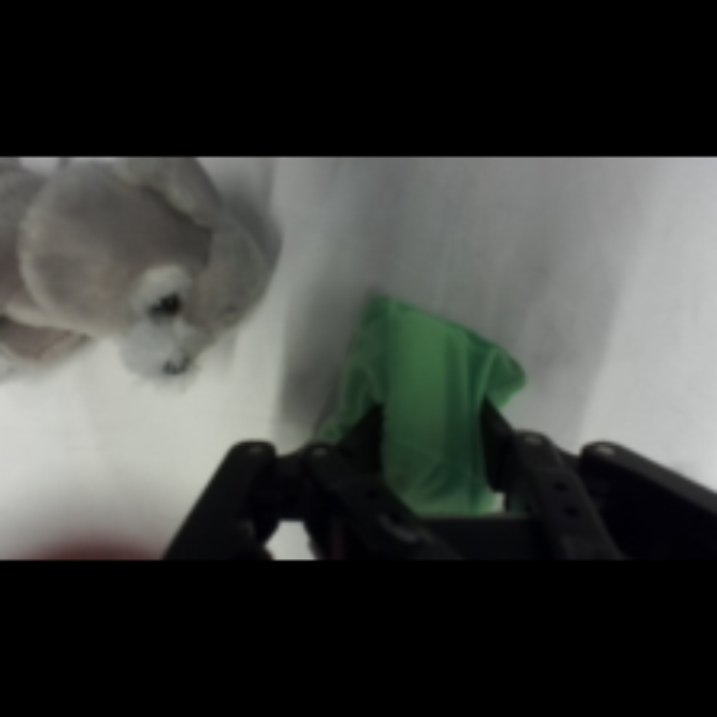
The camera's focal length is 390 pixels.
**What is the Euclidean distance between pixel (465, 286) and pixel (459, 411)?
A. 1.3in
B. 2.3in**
B

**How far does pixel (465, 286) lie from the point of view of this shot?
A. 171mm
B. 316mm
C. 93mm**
A

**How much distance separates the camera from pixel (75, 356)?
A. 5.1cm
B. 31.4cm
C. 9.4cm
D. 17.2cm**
D

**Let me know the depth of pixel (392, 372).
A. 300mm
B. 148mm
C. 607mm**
B

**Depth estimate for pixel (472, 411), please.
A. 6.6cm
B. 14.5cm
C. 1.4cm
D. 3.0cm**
B

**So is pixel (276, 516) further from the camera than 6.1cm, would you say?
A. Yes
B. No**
A

